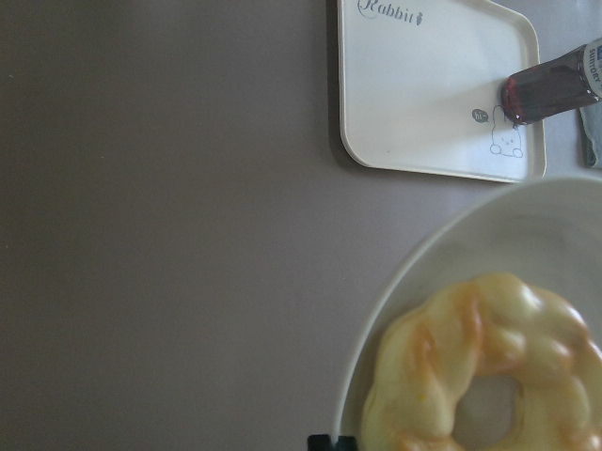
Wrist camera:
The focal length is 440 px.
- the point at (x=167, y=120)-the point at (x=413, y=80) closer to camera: The point at (x=167, y=120).
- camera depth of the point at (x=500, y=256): 8.2 inches.
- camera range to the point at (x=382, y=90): 17.5 inches.
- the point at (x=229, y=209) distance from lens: 14.1 inches.
